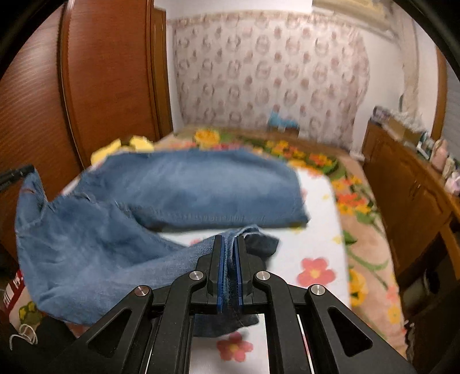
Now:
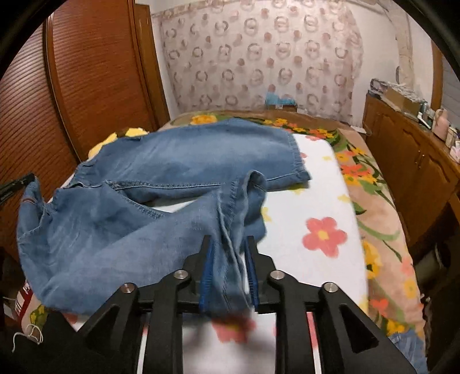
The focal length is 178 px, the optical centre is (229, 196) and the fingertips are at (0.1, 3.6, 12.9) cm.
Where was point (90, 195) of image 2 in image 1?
[98, 213]
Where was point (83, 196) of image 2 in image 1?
[90, 211]
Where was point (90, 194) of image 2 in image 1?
[98, 212]
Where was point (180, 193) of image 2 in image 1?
[187, 224]
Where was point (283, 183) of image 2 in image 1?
[283, 222]
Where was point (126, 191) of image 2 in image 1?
[136, 215]
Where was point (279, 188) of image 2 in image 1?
[279, 226]
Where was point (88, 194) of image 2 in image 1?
[96, 211]
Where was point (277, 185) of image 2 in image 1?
[277, 224]
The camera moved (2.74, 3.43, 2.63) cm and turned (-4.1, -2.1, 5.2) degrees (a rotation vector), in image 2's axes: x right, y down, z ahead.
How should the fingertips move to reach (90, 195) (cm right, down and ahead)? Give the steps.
Match in image 1: (98, 213)
Lens distortion: too large to triangulate
Depth by eye ≈ 21.5 cm
Right of the camera ≈ -21.6 cm
Down from the camera ≈ -0.2 cm
Offset = (right, down, depth) − fingertips = (-21.6, -0.2, 21.5) − (0.1, 3.6, 12.9) = (-21.7, -3.8, 8.6) cm
Between the fingers? no
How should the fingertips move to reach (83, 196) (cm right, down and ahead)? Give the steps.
Match in image 1: (90, 211)
Lens distortion: too large to triangulate
Depth by eye ≈ 21.5 cm
Right of the camera ≈ -23.5 cm
Down from the camera ≈ 0.0 cm
Offset = (right, down, depth) − fingertips = (-23.5, 0.0, 21.5) − (0.1, 3.6, 12.9) = (-23.6, -3.6, 8.6) cm
Between the fingers? no
